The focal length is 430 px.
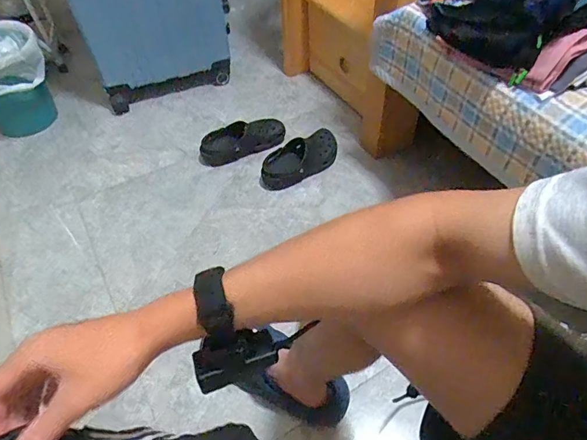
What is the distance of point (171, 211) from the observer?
3.647ft

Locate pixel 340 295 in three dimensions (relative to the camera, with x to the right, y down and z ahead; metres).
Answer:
(0.037, 0.058, 0.335)

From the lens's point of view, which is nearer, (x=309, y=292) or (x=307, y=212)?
(x=309, y=292)

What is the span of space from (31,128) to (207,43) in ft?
1.991

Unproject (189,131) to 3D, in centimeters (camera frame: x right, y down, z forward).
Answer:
(-31.1, -26.6, 131.5)

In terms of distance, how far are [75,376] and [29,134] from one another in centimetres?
129.7

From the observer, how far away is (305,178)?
114.7 cm

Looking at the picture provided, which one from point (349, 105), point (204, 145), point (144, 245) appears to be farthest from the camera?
point (349, 105)

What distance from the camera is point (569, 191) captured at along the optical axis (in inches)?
9.99

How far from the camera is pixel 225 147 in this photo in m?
1.196

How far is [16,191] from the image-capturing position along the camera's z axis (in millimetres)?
1218

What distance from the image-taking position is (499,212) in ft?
0.970

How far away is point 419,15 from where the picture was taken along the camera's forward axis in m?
0.806

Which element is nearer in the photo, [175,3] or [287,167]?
[287,167]

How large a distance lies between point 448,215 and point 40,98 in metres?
1.485

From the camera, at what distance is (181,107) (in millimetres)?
1379

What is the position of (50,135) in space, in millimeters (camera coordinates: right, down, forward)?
(-742, -259, 1358)

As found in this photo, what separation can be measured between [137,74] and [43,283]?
2.398ft

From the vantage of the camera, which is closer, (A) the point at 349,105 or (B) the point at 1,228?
(B) the point at 1,228

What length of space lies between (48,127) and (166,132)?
0.406m

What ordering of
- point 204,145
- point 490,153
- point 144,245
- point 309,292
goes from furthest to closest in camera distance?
point 204,145 → point 144,245 → point 490,153 → point 309,292

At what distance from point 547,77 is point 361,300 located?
582 millimetres

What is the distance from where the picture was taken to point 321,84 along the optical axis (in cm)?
139.5
